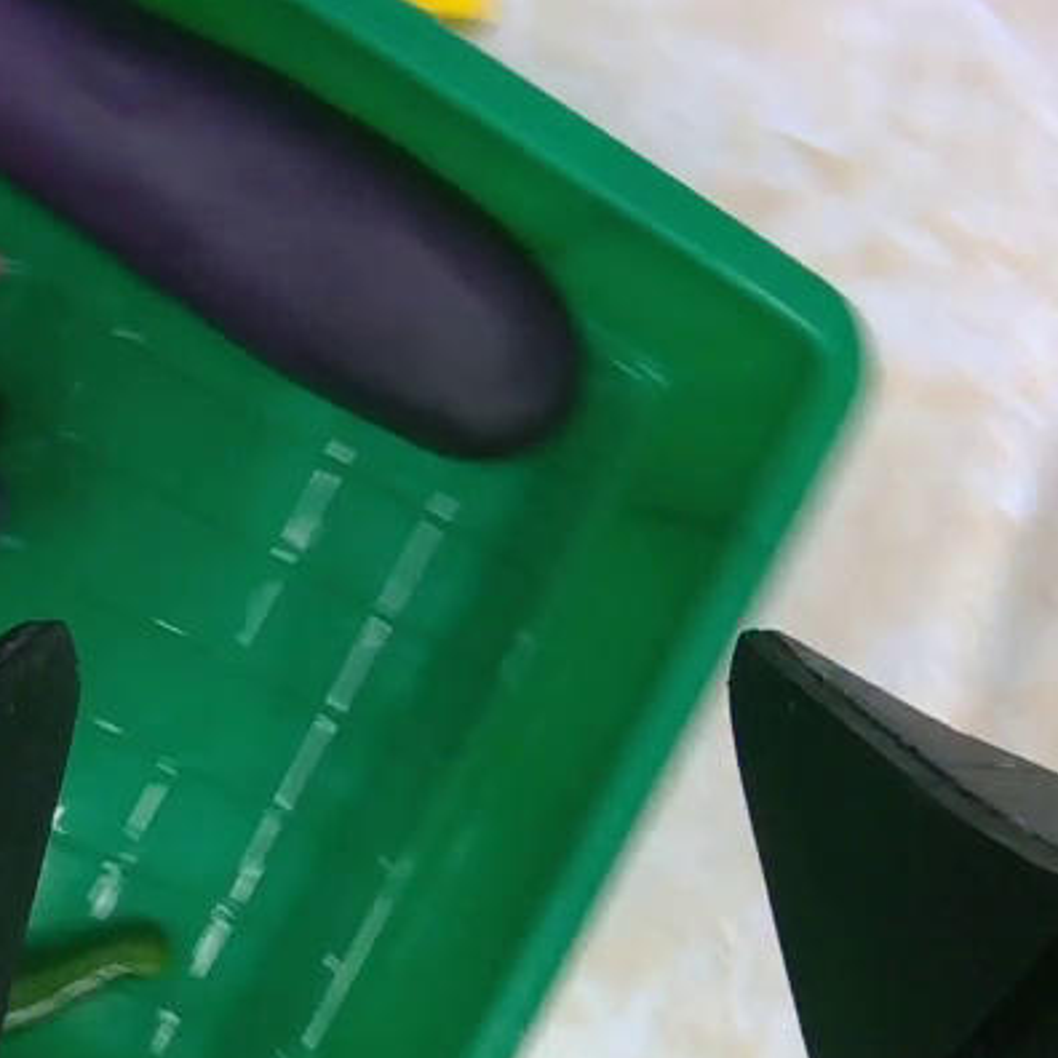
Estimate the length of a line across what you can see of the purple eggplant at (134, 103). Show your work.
Actual size ≈ 4.0 cm
Edges: (62, 213), (183, 31)
Size in pixels = √((183 − 62)² + (213 − 31)²) = 219 px
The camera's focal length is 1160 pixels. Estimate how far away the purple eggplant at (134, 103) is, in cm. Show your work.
Depth = focal length × actual size ÷ size in pixels = 1160 × 4.0 ÷ 219 = 21.2 cm
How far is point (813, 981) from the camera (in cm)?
12.0
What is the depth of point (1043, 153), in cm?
30.1
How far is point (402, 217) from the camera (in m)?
0.218
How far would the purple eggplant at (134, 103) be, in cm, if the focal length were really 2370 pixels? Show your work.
Depth = focal length × actual size ÷ size in pixels = 2370 × 4.0 ÷ 219 = 43.3 cm
